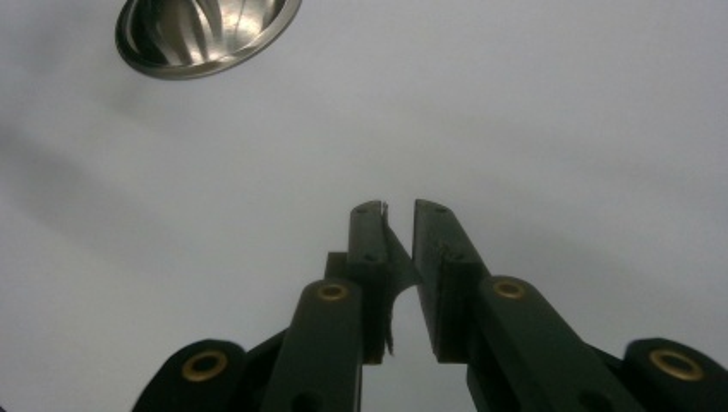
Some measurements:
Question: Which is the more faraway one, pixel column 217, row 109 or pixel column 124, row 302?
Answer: pixel column 217, row 109

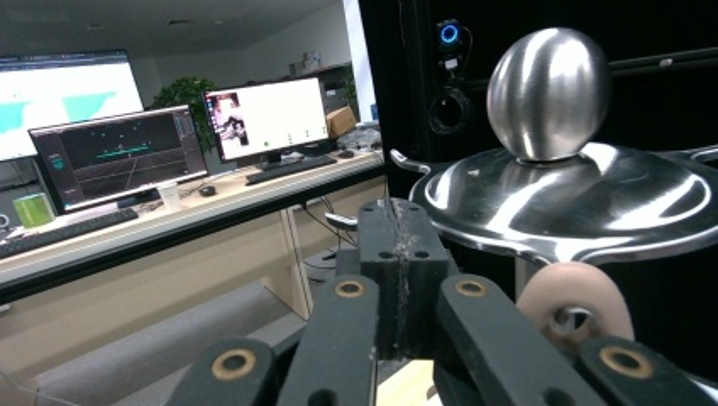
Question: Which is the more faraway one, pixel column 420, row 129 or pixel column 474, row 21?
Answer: pixel column 420, row 129

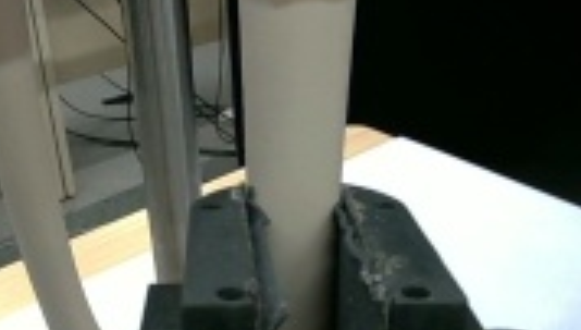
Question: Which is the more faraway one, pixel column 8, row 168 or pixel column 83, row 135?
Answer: pixel column 83, row 135

